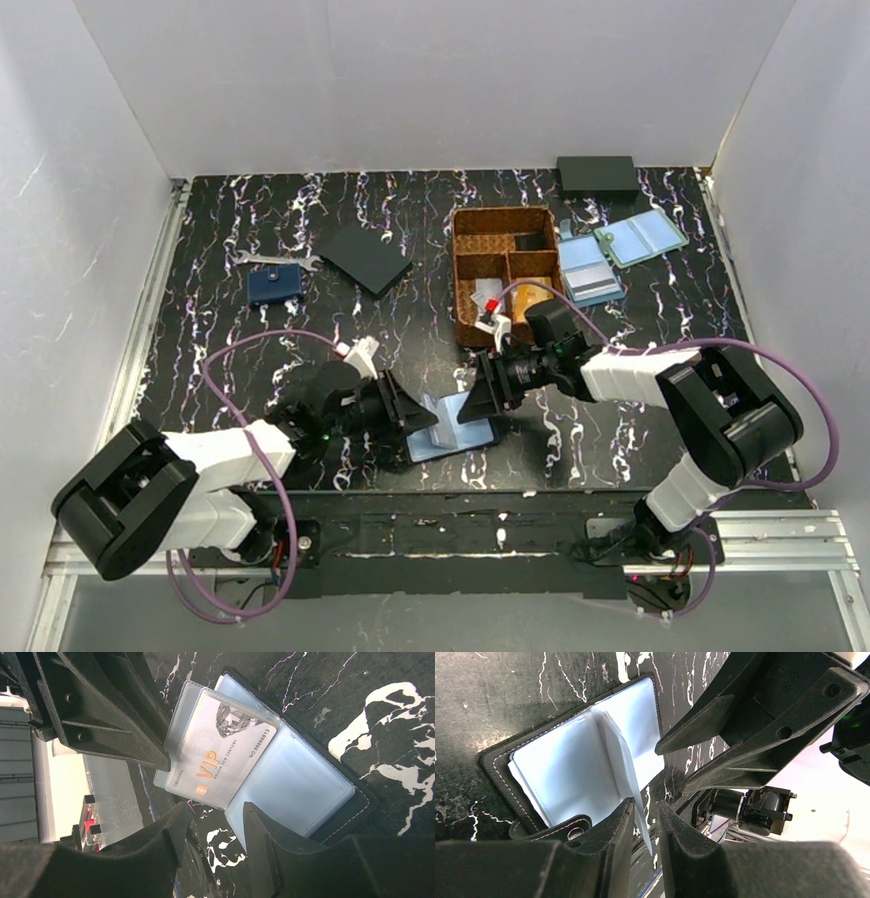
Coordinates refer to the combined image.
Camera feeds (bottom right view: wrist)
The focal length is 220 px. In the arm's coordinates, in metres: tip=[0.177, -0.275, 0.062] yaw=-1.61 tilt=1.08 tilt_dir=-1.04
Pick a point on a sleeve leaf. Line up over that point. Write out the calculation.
Sleeve leaf: at (622, 764)
Going straight down, the gripper lands at: (592, 786)
Offset right in the image ≈ 0.016 m
Offset up in the image ≈ 0.018 m
Image right, in the arm's axes = (cos(yaw), sin(yaw)) = (cos(-1.61), sin(-1.61)) = (-0.039, -0.999)
Image up, in the arm's axes = (-sin(yaw), cos(yaw)) = (0.999, -0.039)
Move = offset right × image right + offset up × image up = 0.016 × (-0.039, -0.999) + 0.018 × (0.999, -0.039) = (0.017, -0.017) m
Goal = tip + move = (0.177, -0.275) + (0.017, -0.017) = (0.194, -0.292) m
Length of the move = √(0.017² + (-0.017)²) = 0.024 m
Lined up to begin with (within 0.02 m)? 0.024 ≥ 0.02, so no
